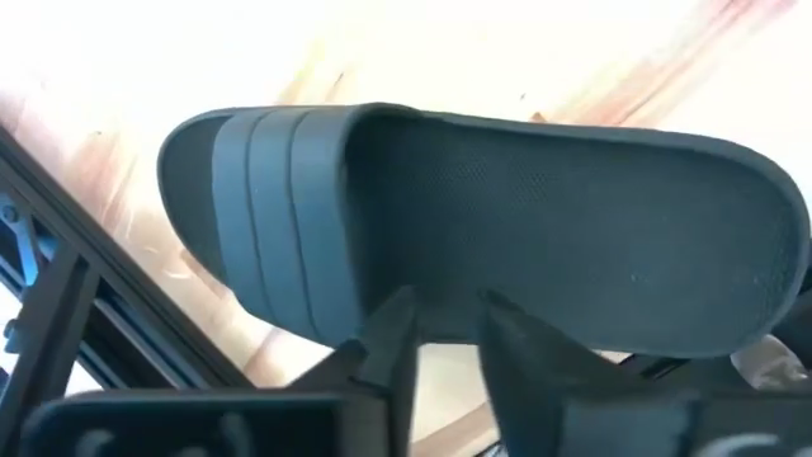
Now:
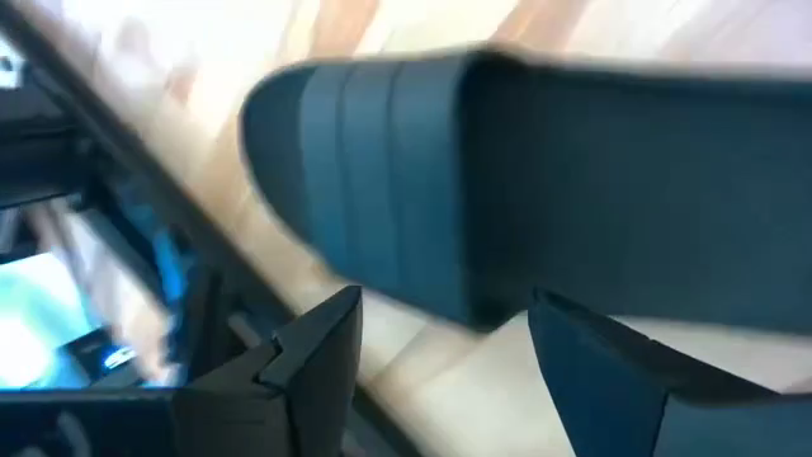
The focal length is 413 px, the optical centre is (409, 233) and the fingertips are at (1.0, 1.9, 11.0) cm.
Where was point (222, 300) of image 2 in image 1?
[85, 286]
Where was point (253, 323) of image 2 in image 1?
[119, 309]
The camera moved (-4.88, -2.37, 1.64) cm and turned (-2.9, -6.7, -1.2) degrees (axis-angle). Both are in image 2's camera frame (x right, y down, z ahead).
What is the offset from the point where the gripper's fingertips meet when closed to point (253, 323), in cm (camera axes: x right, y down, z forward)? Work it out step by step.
Same point in image 1: (119, 309)
Lens distortion: small
Corrected for the turn = (119, 309) rotated by (2.9, 6.7, 1.2) degrees = (187, 278)
Shift in x = 187 - 253 = -66 px
Pixels from centre = 187 - 409 = -222 px
Depth = (focal length * move right - pixels from centre * move ahead) / shift = (413 * (-4.88) - (-222) * 1.64) / (-66) = (-2015.44 - (-364.08)) / (-66) = -1651.36 / (-66) = 25.0 cm
Right of the camera = (x - centre x) * depth / focal length = (253 - 409) * 25.0 / 413 = -9.4 cm
Down from the camera = (y - centre y) * depth / focal length = (323 - 233) * 25.0 / 413 = 5.4 cm
Offset = (right, down, depth) - fingertips = (-9.4, 5.4, 25.0) - (1.0, 1.9, 11.0) = (-10.4, 3.5, 14.0) cm
If I closed now, would that point be between the fingertips? no
